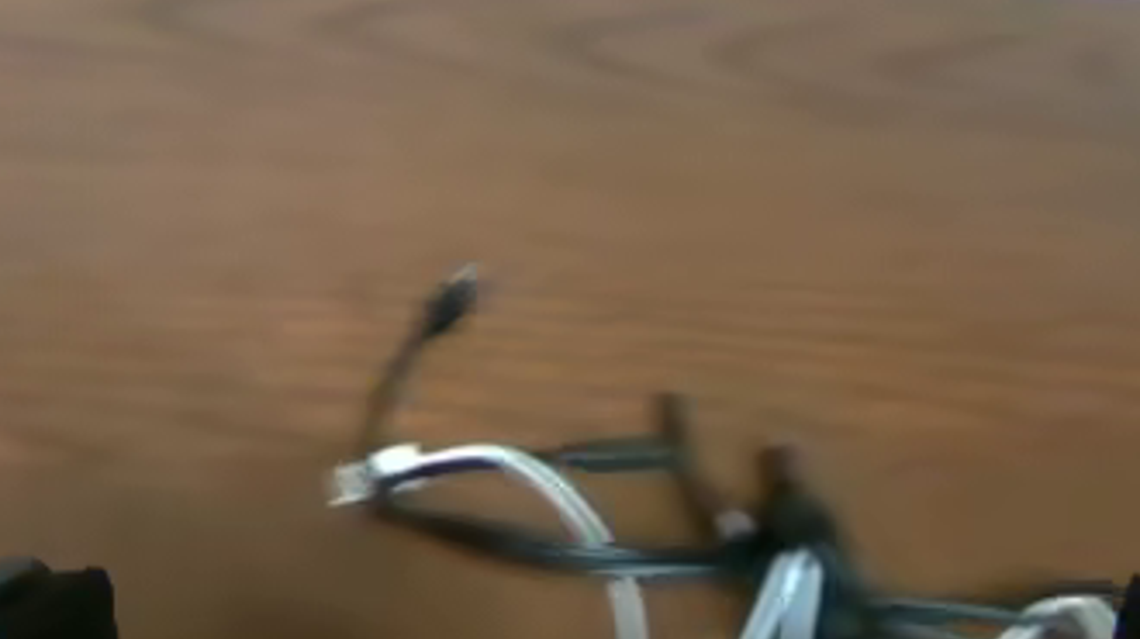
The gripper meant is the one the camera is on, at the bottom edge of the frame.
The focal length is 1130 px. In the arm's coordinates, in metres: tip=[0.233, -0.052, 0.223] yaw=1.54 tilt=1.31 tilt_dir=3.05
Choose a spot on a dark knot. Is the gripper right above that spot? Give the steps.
Dark knot: pixel (830, 630)
Spot straight below the gripper: below the image
Offset right in the image ≈ 0.101 m
Offset up in the image ≈ 0.107 m
Image right, in the arm's axes = (cos(yaw), sin(yaw)) = (cos(1.54), sin(1.54)) = (0.031, 1.000)
Image up, in the arm's axes = (-sin(yaw), cos(yaw)) = (-1.000, 0.031)
Move = offset right * image right + offset up * image up = 0.101 * (0.031, 1.000) + 0.107 * (-1.000, 0.031) = (-0.104, 0.104) m
Goal = tip + move = (0.233, -0.052) + (-0.104, 0.104) = (0.129, 0.052) m
Length of the move = sqrt((-0.104)^2 + 0.104^2) = 0.147 m
Lined up (within 0.02 m)? 0.147 >= 0.02, so no
